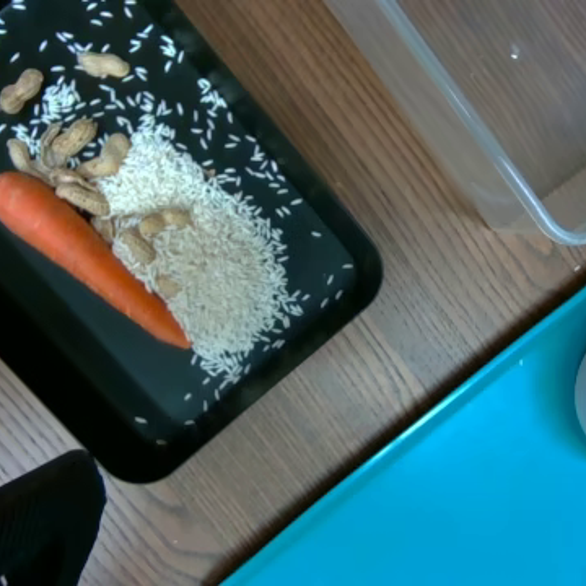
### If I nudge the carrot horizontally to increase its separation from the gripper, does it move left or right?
Left.

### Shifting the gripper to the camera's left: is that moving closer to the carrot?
Yes.

